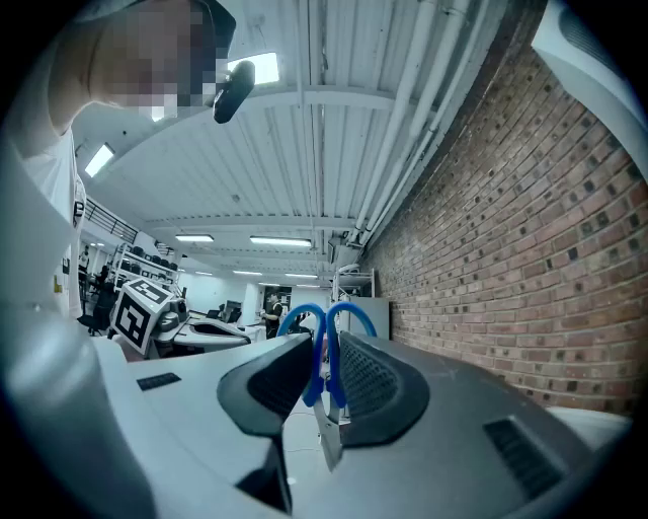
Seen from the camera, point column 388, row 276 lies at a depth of 2.04 m.
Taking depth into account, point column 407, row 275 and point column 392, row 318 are 0.65 m apart.
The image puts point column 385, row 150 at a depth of 1.05 m.
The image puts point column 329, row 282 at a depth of 4.49 m.
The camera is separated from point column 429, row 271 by 1.14 m.
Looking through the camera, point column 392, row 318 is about 1.79 m away.
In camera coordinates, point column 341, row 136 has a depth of 1.33 m.
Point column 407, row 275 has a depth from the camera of 1.52 m.
